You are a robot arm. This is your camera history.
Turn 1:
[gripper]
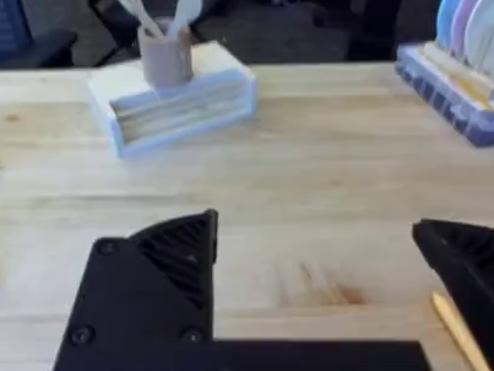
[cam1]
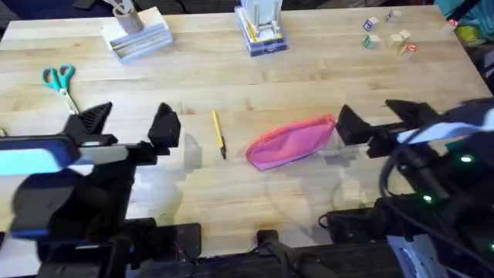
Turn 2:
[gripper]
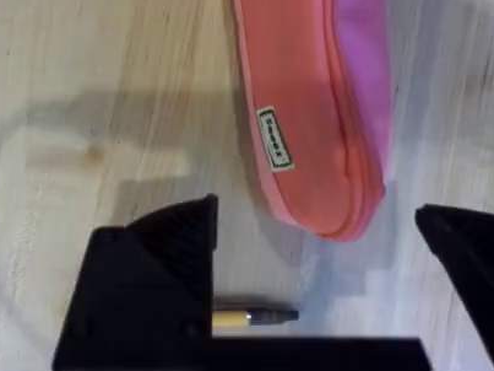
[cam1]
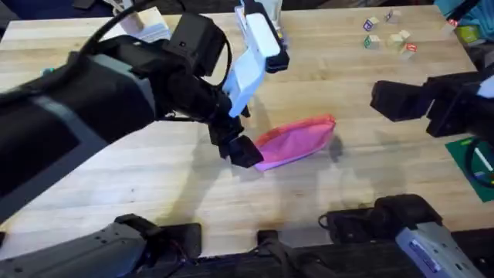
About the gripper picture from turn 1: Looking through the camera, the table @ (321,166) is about 46.9 cm away.
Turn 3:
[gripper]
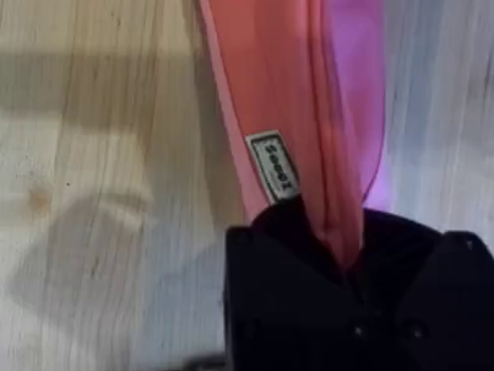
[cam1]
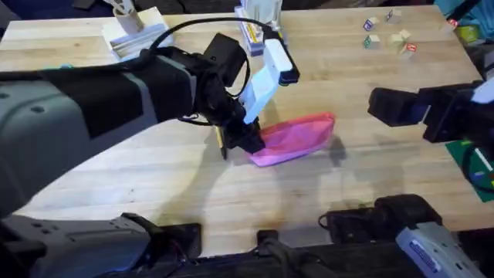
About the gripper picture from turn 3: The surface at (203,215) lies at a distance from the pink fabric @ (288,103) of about 9.0 cm.
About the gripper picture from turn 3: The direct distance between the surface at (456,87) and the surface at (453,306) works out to 18.8 cm.
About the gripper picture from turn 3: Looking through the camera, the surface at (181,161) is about 23.2 cm away.
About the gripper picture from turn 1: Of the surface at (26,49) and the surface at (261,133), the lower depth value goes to the surface at (261,133).
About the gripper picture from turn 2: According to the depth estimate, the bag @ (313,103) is 21.1 cm from the camera.
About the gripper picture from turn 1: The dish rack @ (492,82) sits 51.6 cm from the camera.
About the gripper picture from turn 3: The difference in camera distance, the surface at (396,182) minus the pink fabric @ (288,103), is 9.8 cm.
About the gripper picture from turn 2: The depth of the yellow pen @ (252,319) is 28.7 cm.
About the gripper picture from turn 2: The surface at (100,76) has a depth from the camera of 27.5 cm.
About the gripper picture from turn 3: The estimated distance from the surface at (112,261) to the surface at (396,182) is 16.8 cm.
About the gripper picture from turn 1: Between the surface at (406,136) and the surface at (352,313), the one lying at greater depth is the surface at (406,136).
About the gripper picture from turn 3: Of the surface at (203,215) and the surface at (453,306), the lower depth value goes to the surface at (453,306).
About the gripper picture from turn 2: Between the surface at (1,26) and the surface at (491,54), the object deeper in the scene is the surface at (491,54).
